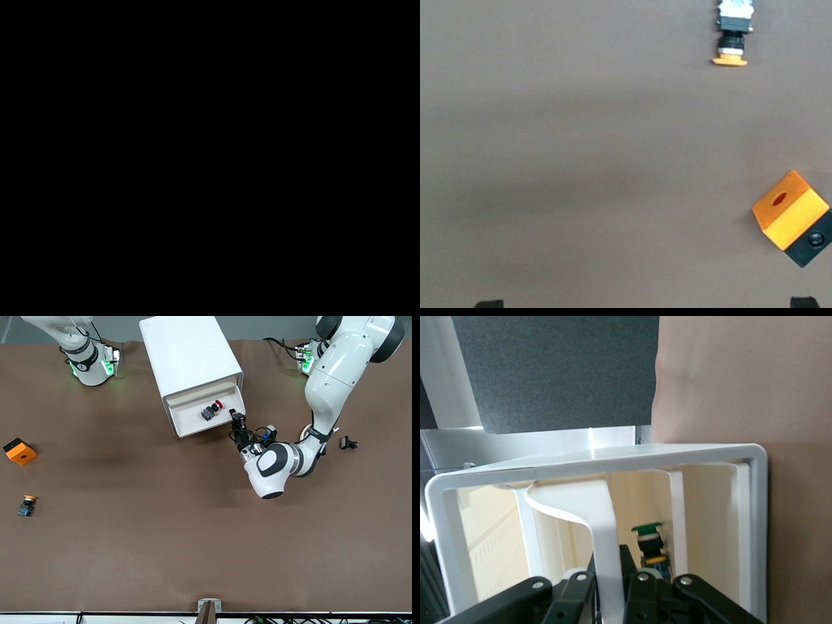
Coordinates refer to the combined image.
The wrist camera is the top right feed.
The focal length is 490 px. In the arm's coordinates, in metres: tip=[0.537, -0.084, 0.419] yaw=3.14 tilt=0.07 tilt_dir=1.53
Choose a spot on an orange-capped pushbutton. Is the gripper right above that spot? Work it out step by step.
Orange-capped pushbutton: at (733, 30)
Going straight down, the gripper lands at: (667, 115)
Error right in the picture ≈ 0.075 m
Error up in the picture ≈ 0.098 m
Picture right, in the arm's axes = (cos(yaw), sin(yaw)) = (cos(3.14), sin(3.14)) = (-1.000, 0.002)
Picture up, in the arm's axes = (-sin(yaw), cos(yaw)) = (-0.002, -1.000)
Move = error right * picture right + error up * picture up = 0.075 * (-1.000, 0.002) + 0.098 * (-0.002, -1.000) = (-0.075, -0.098) m
Goal = tip + move = (0.537, -0.084) + (-0.075, -0.098) = (0.462, -0.182) m
Length of the move = sqrt((-0.075)^2 + (-0.098)^2) = 0.123 m
Lined up (within 0.02 m)? 0.123 >= 0.02, so no
